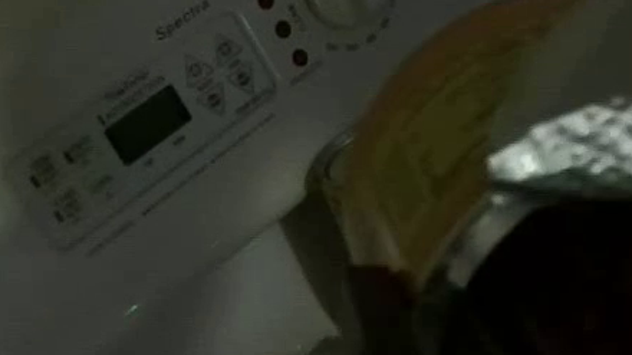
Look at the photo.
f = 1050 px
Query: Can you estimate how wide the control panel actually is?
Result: 57mm
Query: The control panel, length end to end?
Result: 148mm
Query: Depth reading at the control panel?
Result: 528mm
